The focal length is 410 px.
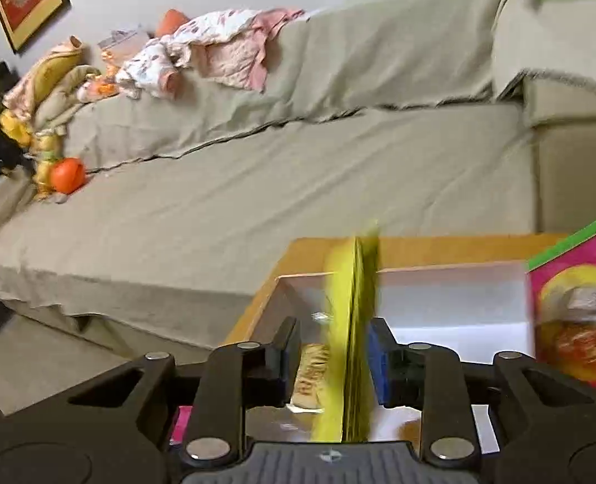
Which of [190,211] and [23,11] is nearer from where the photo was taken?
[190,211]

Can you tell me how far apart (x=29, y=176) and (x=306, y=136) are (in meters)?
1.619

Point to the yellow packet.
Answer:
(353, 343)

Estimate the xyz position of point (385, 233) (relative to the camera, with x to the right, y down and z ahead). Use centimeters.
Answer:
(12.0, -1.2, 56.3)

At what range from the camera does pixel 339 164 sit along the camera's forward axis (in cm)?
76.2

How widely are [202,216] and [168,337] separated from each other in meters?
0.274

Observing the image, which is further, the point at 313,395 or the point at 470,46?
the point at 470,46

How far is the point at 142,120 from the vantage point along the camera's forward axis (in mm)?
1349

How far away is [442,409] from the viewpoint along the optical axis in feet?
0.218

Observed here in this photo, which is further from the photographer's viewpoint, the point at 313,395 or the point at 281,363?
the point at 313,395

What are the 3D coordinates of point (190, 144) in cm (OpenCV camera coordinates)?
(-35.7, -31.9, 130.7)

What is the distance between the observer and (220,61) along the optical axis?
42.24 inches

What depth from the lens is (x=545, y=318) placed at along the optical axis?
271 mm

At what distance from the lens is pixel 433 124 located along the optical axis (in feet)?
2.527

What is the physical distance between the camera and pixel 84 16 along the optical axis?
4.739 ft

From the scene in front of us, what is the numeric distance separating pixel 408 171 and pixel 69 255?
2.934 feet

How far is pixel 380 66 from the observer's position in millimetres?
902

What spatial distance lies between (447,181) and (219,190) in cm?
48.3
